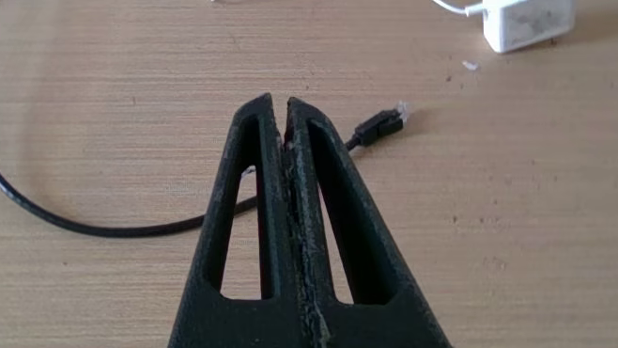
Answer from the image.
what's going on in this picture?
a black two-fingered gripper is held over a wood-grain surface with a black cable lying on it and part of a white block with a white cord at the top right.

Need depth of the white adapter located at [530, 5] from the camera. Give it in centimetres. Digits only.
43.0

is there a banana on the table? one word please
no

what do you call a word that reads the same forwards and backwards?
a palindrome

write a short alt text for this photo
black gripper fingers above a wooden tabletop with a black cable.

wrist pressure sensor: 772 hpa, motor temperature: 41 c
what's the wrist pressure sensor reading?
772 hpa

